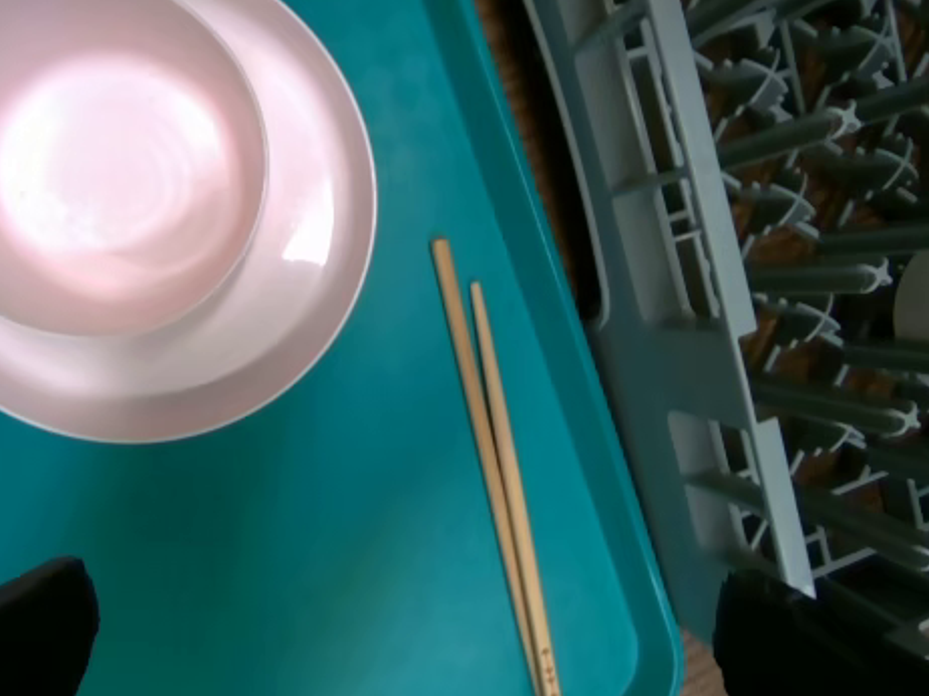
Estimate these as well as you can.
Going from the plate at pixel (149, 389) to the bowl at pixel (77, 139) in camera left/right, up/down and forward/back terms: 0.9 in to the left, 3.8 in up and 0.6 in back.
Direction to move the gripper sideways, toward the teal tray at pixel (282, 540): left.
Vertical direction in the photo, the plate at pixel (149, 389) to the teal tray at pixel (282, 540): down.
